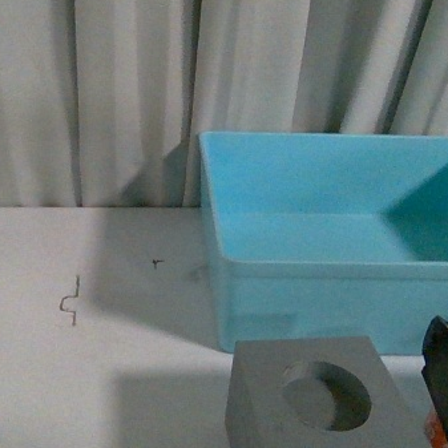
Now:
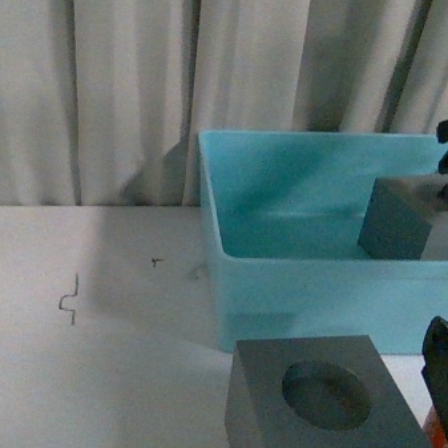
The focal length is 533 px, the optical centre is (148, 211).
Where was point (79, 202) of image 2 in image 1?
[79, 204]
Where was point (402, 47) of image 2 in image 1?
[402, 48]
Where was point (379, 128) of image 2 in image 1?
[379, 129]
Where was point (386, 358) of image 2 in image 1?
[385, 358]
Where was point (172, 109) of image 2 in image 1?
[172, 111]
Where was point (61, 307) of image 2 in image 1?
[62, 308]
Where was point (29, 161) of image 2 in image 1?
[30, 162]
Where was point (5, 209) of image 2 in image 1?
[6, 210]
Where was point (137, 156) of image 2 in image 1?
[138, 157]
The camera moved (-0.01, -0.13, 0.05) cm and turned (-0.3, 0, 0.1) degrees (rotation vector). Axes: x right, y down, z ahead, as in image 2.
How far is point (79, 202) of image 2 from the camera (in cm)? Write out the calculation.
In image 1: (79, 204)
Lens distortion: small
With the camera's turn undone = (79, 204) rotated by (0.3, 0, -0.1) degrees = (79, 201)
Disparity in y = 201 - 202 = -1 px, too small to triangulate
Depth by eye: about 63.7 cm
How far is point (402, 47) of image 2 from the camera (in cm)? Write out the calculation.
In image 1: (402, 48)
Lens distortion: small
With the camera's turn undone = (402, 48) rotated by (0.3, 0, -0.1) degrees = (402, 44)
Disparity in y = 44 - 47 = -3 px, too small to triangulate
Depth by eye: about 54.8 cm
